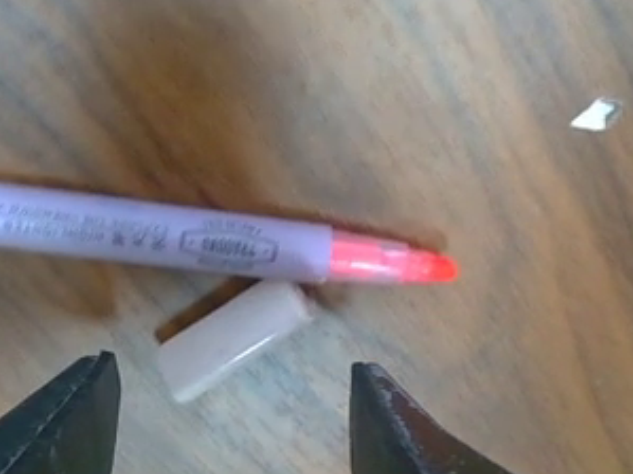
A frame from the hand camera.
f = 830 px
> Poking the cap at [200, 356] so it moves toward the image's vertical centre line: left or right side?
Left
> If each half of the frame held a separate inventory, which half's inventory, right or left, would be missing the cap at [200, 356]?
Right
